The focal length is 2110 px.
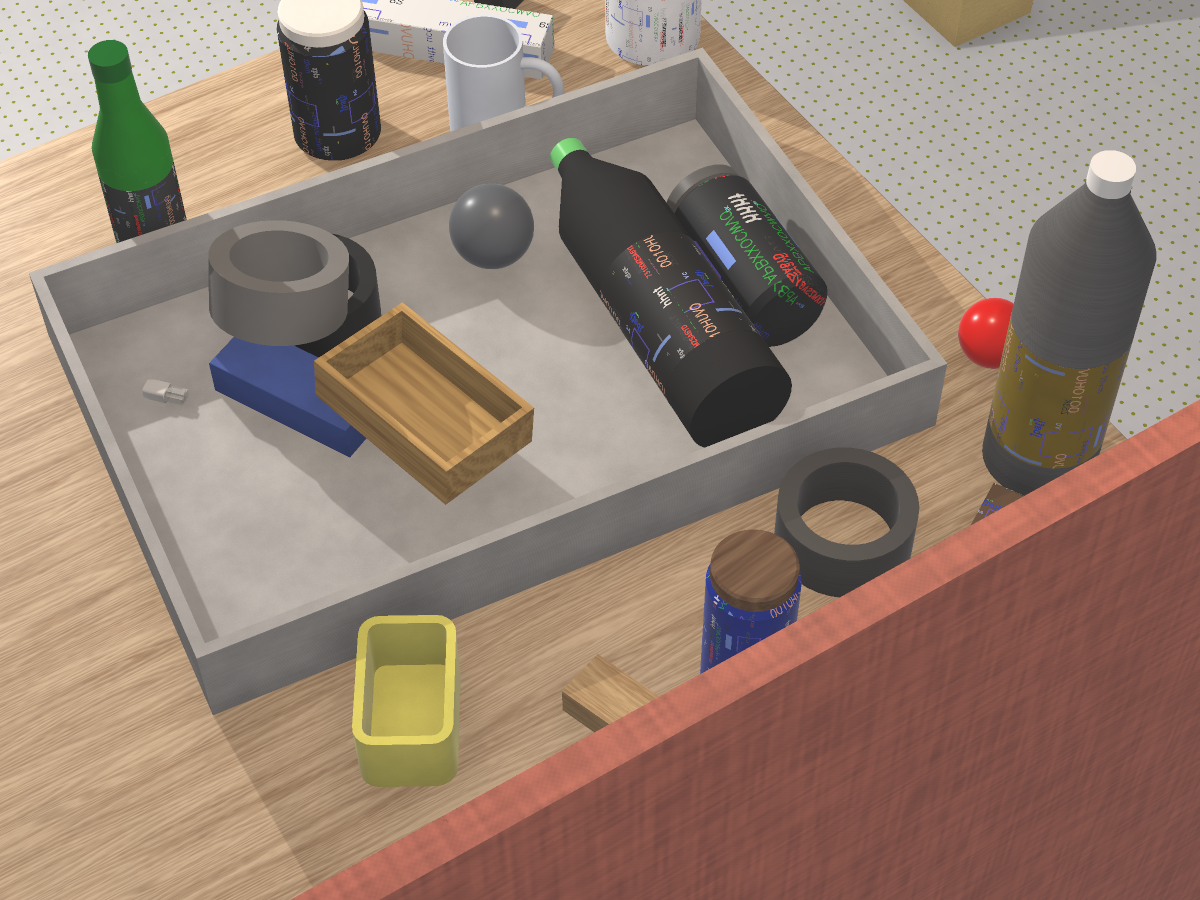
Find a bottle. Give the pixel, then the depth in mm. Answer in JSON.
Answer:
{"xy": [131, 150], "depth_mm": 1642}

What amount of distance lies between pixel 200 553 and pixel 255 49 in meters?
1.61

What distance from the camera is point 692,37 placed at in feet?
6.28

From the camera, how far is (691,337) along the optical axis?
5.253ft

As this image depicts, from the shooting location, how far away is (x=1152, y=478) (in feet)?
3.39

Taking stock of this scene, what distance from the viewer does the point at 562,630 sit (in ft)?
5.08

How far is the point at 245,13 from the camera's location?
3095mm

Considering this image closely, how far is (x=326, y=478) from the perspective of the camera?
1.63m

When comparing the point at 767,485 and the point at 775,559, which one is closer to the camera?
the point at 775,559

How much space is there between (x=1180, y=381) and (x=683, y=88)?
106.8 centimetres

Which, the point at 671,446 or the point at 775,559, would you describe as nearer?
the point at 775,559

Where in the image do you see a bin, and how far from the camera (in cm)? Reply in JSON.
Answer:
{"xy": [407, 701], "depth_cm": 150.7}

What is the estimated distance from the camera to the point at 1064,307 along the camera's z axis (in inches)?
57.24

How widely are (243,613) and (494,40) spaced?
0.58 metres

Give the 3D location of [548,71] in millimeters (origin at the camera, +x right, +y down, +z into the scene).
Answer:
(-44, -323, 1806)

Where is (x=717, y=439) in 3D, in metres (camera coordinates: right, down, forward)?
(0.090, -0.008, 1.627)

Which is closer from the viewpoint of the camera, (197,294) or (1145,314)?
(197,294)

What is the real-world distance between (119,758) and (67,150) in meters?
0.62

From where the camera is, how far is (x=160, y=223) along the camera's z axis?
5.587ft
